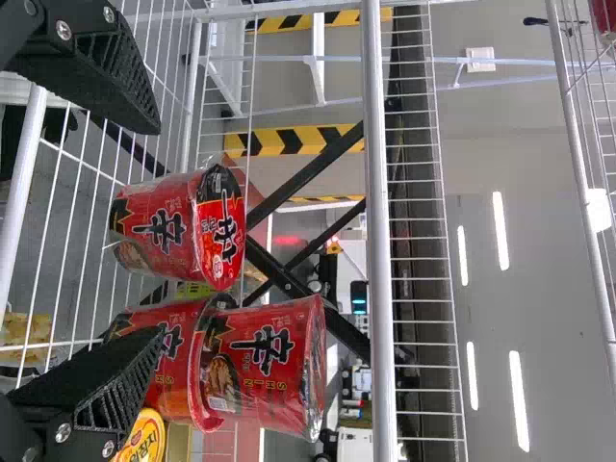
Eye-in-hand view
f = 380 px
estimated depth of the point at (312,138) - 171 centimeters
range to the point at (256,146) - 174 centimeters
